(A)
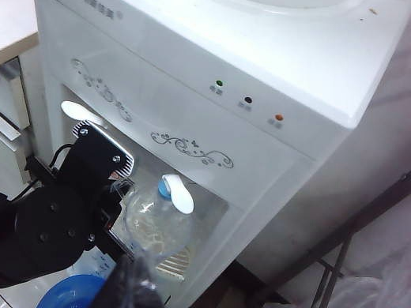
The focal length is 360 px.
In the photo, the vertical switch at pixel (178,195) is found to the right of the gripper.
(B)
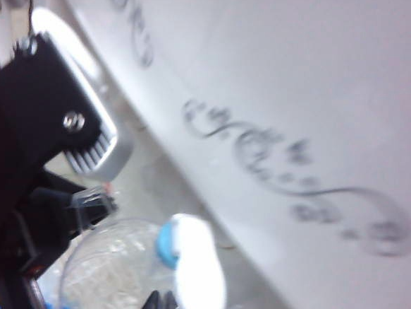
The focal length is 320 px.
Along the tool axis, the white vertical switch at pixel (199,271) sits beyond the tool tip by 2.8 cm.
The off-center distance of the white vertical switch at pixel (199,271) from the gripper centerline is 1.2 cm right.
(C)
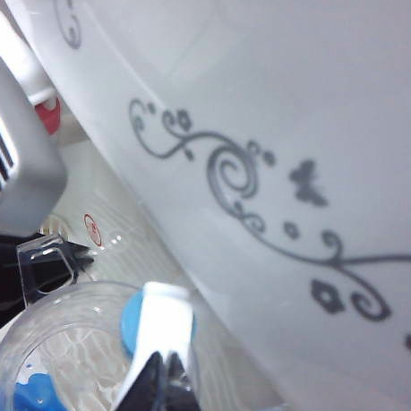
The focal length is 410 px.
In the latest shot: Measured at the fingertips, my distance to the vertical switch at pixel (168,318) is 1.9 cm.
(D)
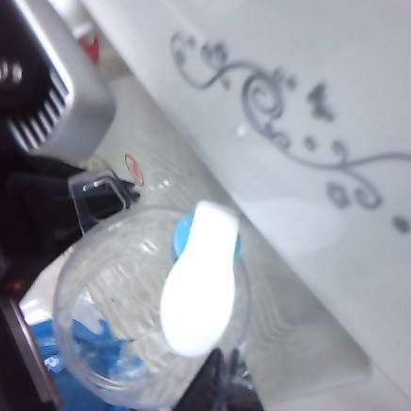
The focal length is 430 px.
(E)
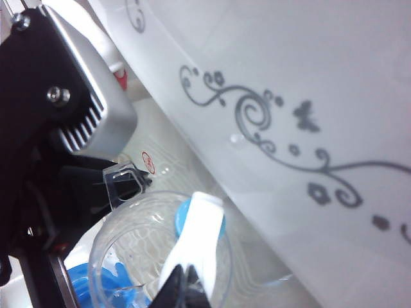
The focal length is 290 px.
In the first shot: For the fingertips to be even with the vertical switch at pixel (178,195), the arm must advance 19.9 cm.
